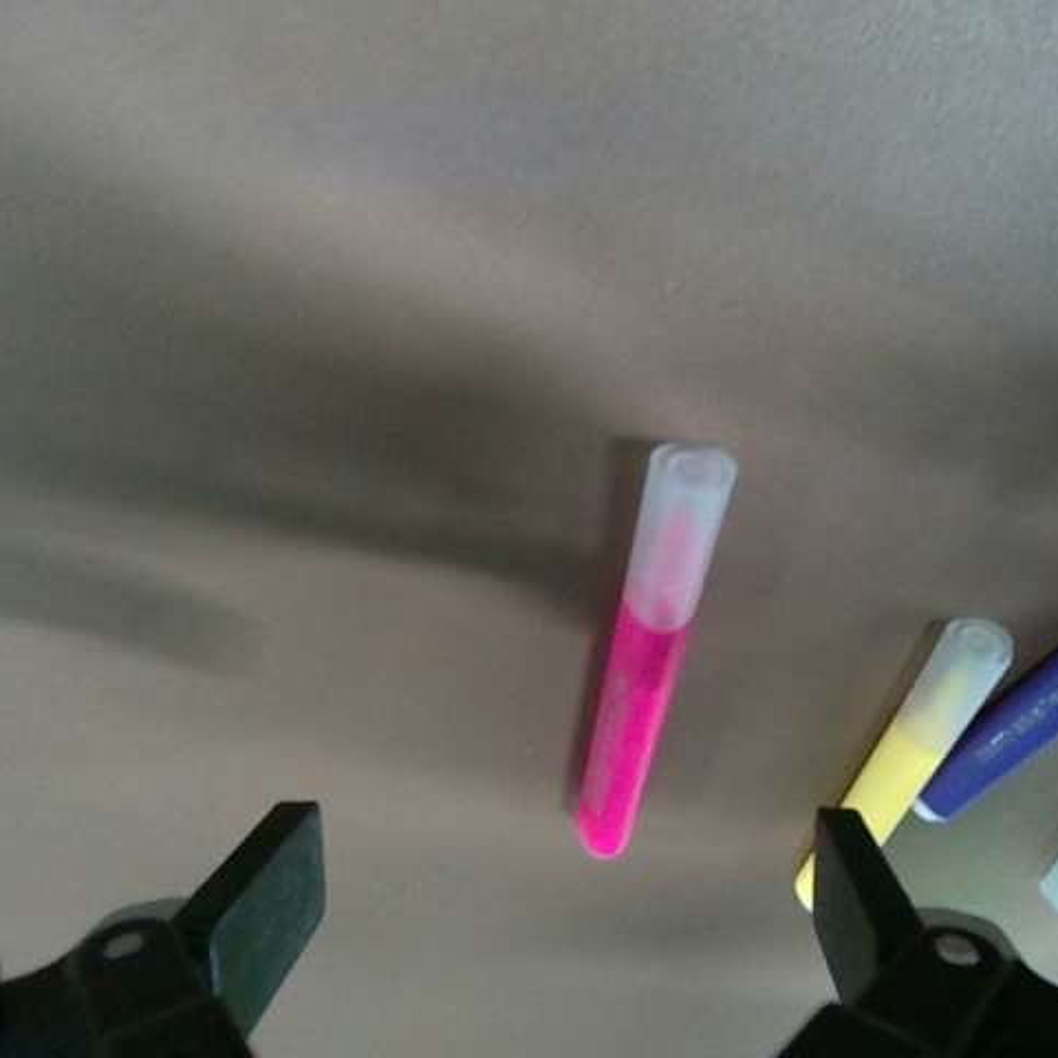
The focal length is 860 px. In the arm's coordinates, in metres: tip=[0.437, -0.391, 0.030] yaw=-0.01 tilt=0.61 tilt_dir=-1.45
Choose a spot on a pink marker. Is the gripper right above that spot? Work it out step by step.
Pink marker: pixel (642, 668)
Going straight down, the gripper lands at: (558, 699)
Error right in the image ≈ 0.018 m
Error up in the image ≈ 0.021 m
Image right, in the arm's axes = (cos(yaw), sin(yaw)) = (cos(-0.01), sin(-0.01)) = (1.000, -0.010)
Image up, in the arm's axes = (-sin(yaw), cos(yaw)) = (0.010, 1.000)
Move = error right × image right + error up × image up = 0.018 × (1.000, -0.010) + 0.021 × (0.010, 1.000) = (0.018, 0.021) m
New position = tip + move = (0.437, -0.391) + (0.018, 0.021) = (0.455, -0.370) m
Distance to move = √(0.018² + 0.021²) = 0.028 m
Lined up (within 0.02 m)? 0.028 ≥ 0.02, so no
